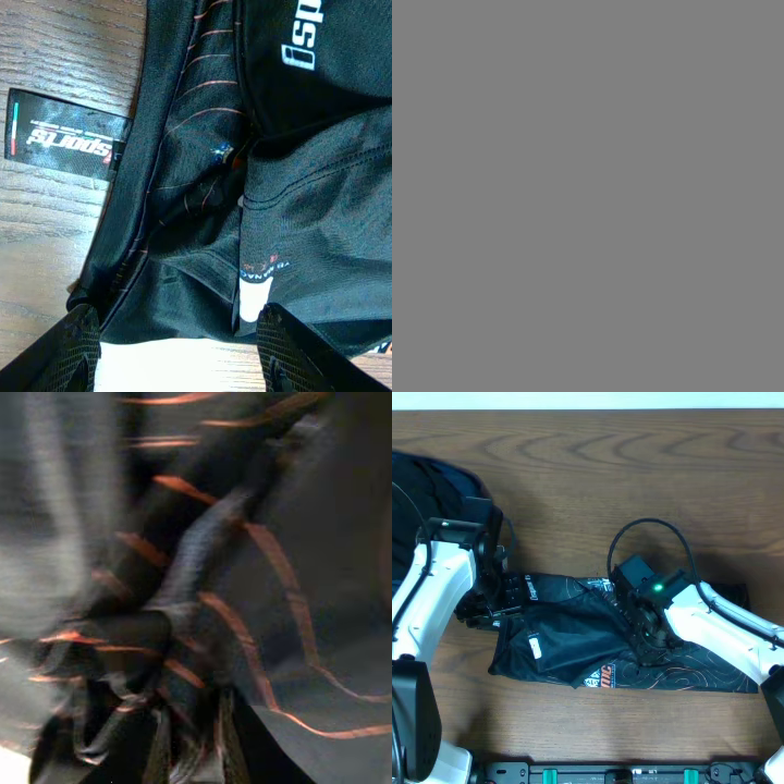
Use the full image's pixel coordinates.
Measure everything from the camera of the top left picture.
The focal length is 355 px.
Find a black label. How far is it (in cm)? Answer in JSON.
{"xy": [63, 135], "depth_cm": 14.3}
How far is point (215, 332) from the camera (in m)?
0.184
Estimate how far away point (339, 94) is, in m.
0.132
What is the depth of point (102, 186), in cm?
15.7
